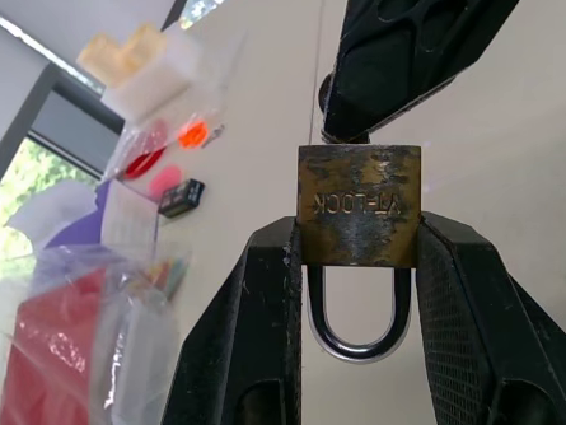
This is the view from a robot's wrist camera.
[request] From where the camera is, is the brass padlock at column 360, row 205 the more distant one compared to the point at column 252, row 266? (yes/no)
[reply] yes
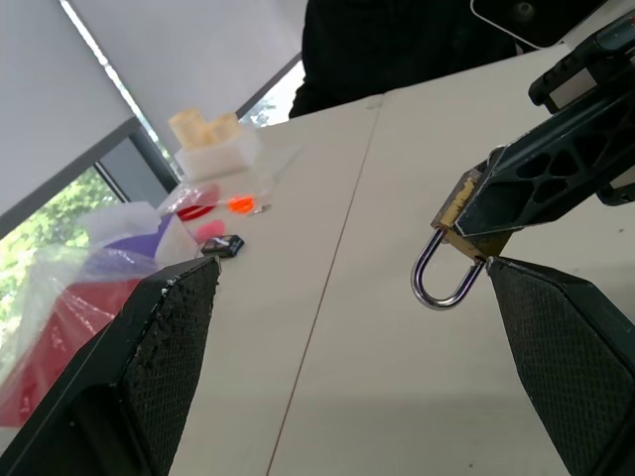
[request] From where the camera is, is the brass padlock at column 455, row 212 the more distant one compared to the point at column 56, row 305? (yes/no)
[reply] no
